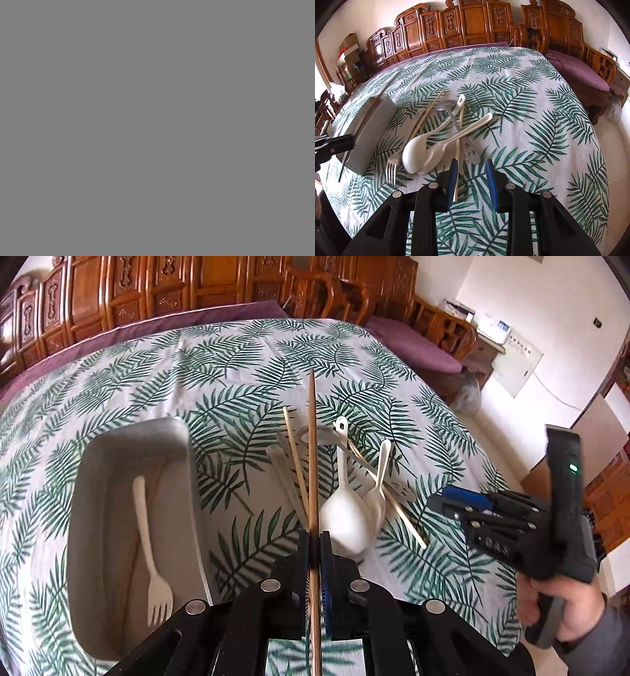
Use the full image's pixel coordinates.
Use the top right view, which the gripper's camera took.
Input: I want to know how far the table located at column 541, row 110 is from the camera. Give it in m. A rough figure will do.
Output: Around 0.21 m
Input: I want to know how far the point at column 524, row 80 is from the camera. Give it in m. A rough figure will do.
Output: Around 0.27 m
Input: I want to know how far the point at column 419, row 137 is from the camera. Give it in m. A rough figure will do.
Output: Around 0.18 m
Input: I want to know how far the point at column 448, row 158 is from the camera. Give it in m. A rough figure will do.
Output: Around 0.18 m
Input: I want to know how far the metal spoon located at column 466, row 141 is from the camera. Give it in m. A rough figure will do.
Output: Around 0.19 m
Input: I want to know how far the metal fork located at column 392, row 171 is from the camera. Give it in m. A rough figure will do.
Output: Around 0.16 m
